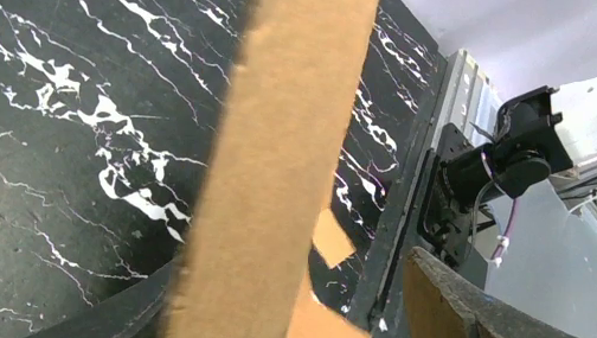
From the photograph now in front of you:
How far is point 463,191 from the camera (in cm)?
57.4

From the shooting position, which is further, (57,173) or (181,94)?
(181,94)

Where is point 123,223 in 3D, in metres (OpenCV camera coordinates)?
(-0.109, 0.034, 0.324)

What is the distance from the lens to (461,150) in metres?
0.65

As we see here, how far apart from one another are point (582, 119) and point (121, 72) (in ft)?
1.33

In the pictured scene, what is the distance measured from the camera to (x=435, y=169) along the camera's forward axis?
1.938ft

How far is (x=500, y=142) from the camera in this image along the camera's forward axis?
519 millimetres

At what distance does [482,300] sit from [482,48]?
29.85 inches

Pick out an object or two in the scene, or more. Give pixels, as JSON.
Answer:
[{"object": "cardboard", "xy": [287, 140]}]

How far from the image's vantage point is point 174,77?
0.40m

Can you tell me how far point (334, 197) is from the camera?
467mm

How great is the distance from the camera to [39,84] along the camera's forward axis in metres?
0.33

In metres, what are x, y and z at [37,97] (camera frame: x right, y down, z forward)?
(-0.161, -0.044, 0.323)

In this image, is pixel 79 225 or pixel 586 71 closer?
pixel 79 225

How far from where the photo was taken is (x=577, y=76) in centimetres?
76.0

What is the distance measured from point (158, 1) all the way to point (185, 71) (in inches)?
2.55

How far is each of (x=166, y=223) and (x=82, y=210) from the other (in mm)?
55
